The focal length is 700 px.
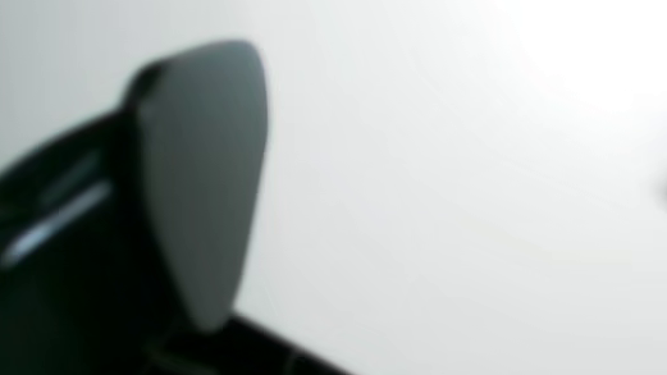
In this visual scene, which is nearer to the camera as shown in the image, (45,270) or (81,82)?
(45,270)

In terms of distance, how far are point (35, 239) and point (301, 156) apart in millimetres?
165

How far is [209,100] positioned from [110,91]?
0.17 m

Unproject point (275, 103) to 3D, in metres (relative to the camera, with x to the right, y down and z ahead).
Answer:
(-0.018, -0.028, 0.238)

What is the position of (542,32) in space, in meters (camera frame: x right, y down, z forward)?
(0.071, -0.053, 0.225)

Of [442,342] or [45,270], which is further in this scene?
[442,342]

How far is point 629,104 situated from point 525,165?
0.04m

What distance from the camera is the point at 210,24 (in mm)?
244

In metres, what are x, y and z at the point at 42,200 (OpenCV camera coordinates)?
(-0.027, 0.001, 0.074)

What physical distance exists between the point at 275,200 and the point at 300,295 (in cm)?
3.1

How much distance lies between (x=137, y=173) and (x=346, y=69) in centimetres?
16.3

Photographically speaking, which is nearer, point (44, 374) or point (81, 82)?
point (44, 374)

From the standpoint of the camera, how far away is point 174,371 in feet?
3.23

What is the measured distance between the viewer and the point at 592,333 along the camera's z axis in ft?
0.71

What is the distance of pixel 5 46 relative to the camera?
254 mm

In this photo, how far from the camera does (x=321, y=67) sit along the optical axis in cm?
23.7

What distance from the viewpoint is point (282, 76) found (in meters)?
0.24

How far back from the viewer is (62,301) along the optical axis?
0.08 meters

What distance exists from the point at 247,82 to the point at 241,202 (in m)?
0.02

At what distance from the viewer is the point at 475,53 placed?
0.23m

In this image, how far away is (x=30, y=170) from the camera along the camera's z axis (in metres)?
0.08
